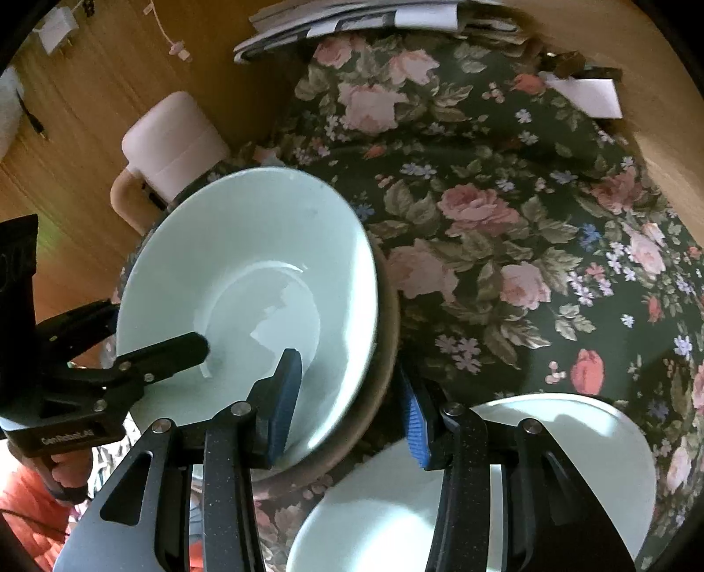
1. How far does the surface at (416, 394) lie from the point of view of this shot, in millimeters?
approximately 85 millimeters
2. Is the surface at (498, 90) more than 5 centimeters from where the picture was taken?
yes
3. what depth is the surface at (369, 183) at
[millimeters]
approximately 208 millimeters
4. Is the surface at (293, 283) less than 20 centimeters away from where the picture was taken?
yes
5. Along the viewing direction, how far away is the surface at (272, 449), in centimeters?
approximately 6.5 centimeters
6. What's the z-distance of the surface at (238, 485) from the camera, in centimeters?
approximately 4.7 centimeters
